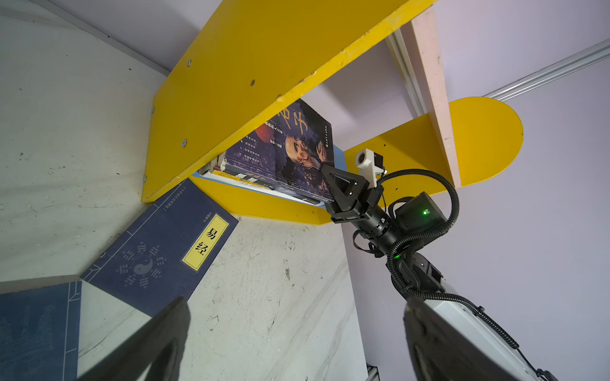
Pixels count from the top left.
Would a gripper starting at the left edge of the image have more or less risk of hitting the dark illustrated book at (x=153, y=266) than one at the right edge?
=> More
If the image were cropped to keep only x >= width / 2, would the dark illustrated book be cut out?
=> Yes
